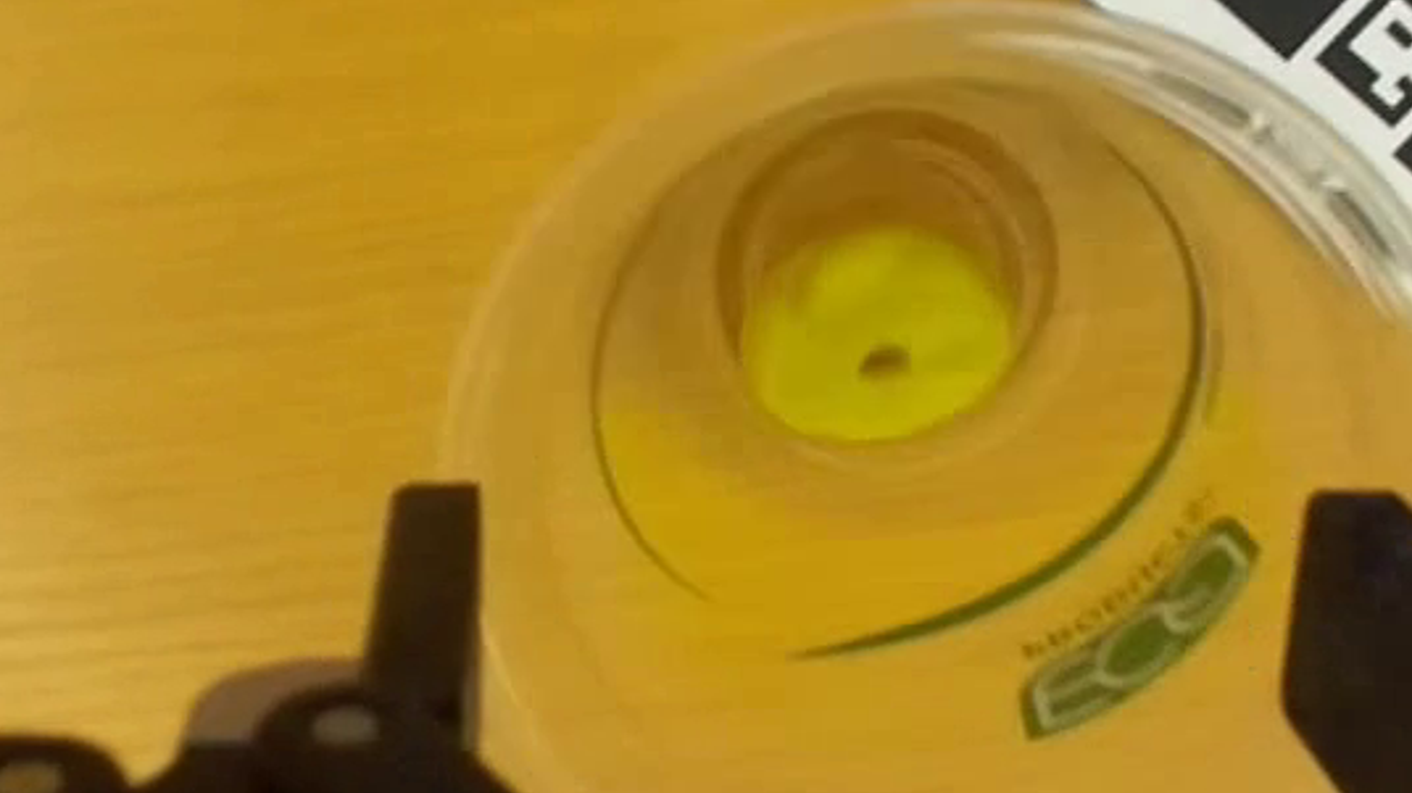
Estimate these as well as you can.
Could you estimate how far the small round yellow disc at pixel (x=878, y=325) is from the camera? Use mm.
284
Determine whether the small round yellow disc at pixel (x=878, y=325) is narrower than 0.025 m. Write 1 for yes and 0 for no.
0
